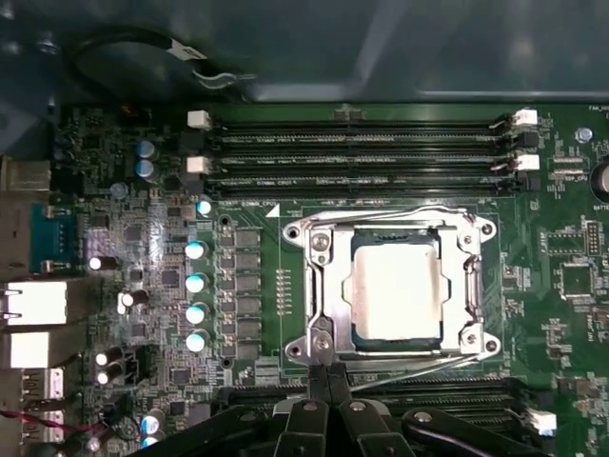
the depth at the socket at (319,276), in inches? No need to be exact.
7 inches

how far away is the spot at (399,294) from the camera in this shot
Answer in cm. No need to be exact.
17 centimetres

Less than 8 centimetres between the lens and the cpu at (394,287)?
No

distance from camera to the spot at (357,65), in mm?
155 millimetres

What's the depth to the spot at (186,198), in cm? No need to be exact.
18 centimetres

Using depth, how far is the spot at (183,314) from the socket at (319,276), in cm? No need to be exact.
7 centimetres

